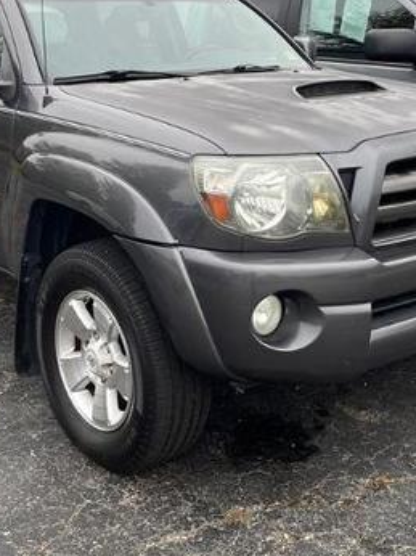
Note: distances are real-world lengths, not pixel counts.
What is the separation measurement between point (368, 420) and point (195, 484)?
82 cm

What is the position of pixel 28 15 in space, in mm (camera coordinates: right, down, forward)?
(-775, -1128, 3535)

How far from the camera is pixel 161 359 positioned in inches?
109

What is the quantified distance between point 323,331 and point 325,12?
374cm

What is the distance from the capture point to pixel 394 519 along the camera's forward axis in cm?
288

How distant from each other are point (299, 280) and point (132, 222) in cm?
56

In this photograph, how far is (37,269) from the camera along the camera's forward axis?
333 cm

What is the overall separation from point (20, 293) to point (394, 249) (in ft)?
4.79

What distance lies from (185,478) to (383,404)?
974 millimetres

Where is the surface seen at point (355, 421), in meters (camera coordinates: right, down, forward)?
(0.58, 0.56, 3.49)

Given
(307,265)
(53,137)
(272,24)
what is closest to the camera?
(307,265)

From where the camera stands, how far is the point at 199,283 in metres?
2.58

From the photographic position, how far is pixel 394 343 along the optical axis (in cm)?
274

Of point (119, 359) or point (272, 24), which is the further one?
point (272, 24)

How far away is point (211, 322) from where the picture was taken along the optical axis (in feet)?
8.49

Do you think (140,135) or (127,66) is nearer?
(140,135)

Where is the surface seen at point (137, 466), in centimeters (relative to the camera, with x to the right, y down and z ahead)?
(-24, 63, 298)

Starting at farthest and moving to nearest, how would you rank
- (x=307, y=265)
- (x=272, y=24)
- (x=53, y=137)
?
1. (x=272, y=24)
2. (x=53, y=137)
3. (x=307, y=265)

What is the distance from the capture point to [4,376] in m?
3.88

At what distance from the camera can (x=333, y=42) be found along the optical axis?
18.6 ft

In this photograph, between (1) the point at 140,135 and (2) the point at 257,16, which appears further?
(2) the point at 257,16

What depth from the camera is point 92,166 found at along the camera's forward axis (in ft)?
9.47

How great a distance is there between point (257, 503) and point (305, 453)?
14.6 inches
